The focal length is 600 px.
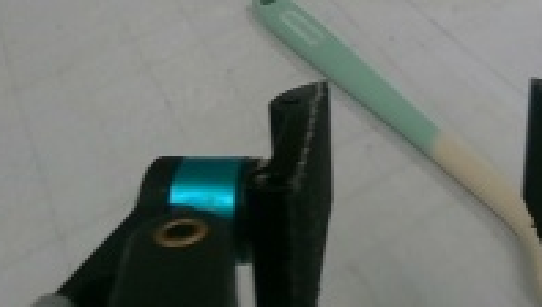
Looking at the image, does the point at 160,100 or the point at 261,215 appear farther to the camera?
the point at 160,100

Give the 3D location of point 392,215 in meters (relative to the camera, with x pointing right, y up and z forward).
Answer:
(0.037, -0.018, 0.177)

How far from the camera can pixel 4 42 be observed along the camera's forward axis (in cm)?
27.0

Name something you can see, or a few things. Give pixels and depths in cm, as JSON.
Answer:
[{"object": "handle", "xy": [338, 64], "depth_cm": 21.5}]

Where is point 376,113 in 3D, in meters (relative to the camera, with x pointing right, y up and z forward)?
(0.036, 0.014, 0.200)

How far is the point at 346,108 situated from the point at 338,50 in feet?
0.083

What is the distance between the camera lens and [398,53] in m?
0.218

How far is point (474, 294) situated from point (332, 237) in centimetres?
4.4

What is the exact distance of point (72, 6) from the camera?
0.277 m

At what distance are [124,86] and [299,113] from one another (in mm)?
157

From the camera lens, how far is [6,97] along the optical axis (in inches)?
9.71

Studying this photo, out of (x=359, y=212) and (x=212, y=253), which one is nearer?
(x=212, y=253)

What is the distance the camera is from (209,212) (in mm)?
76

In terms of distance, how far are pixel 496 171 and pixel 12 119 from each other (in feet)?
0.577

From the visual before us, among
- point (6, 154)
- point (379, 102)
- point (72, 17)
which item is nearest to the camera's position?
point (379, 102)

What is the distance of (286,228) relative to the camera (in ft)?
0.253

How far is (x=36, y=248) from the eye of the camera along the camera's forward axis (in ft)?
0.651

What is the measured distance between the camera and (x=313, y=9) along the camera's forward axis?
0.800ft
